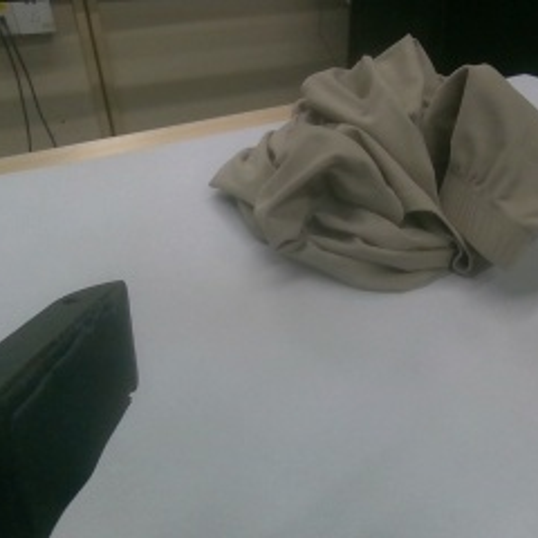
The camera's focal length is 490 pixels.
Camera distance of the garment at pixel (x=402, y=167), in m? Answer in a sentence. From the viewpoint of this photo, the garment at pixel (x=402, y=167) is 0.288 m away.
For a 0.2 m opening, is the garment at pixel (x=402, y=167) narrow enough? Yep
